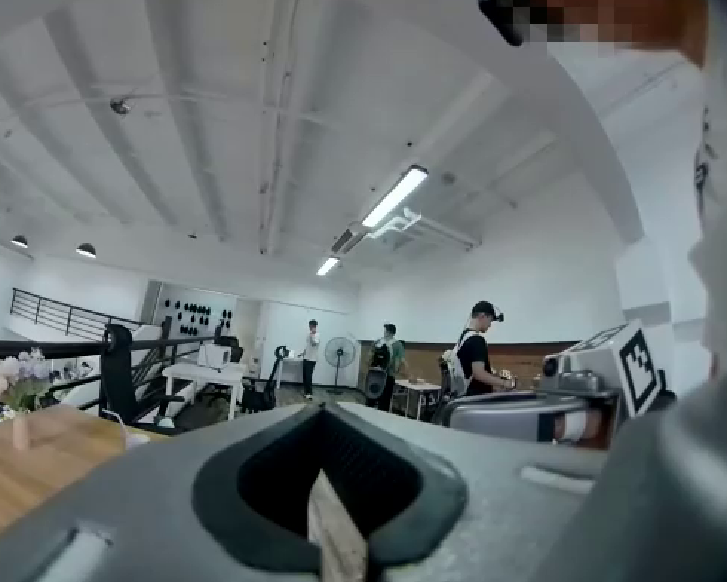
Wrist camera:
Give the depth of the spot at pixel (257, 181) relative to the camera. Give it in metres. About 2.99 metres.
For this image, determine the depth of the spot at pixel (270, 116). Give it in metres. About 1.93 metres.
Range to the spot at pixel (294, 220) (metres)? Somewhere near 4.29 metres.
